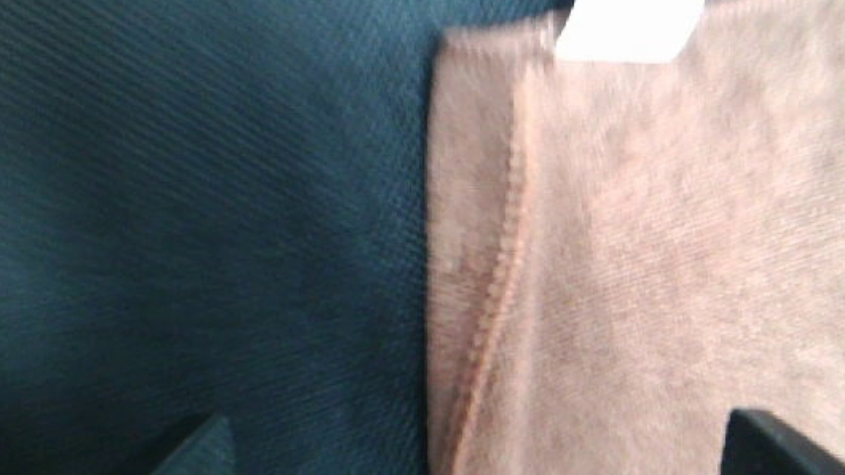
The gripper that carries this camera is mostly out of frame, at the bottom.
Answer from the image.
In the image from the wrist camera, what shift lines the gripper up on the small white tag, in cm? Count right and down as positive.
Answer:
3.5, -6.3
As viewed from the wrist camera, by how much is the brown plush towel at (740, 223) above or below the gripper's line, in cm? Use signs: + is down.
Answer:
-1.7
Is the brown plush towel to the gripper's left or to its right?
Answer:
right
